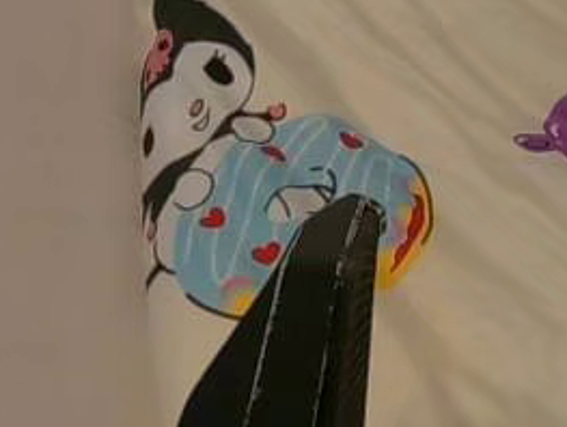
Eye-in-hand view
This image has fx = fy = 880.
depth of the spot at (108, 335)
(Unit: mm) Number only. 470
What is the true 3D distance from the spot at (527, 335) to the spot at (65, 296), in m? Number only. 0.236
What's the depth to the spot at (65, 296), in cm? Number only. 48.8
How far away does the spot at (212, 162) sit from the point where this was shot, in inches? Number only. 18.7
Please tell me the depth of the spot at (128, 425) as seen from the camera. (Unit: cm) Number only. 44.2
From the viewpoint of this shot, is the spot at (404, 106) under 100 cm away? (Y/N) Y
